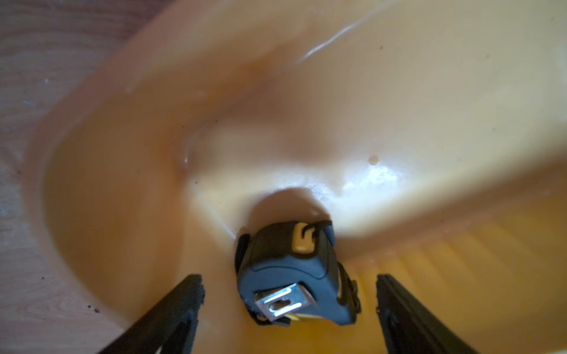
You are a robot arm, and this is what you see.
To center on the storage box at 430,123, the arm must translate right.
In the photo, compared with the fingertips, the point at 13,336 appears lower.
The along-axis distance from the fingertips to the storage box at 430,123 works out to 44 mm.
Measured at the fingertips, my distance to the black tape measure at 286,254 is 15 mm.
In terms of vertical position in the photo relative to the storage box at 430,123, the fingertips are further down.
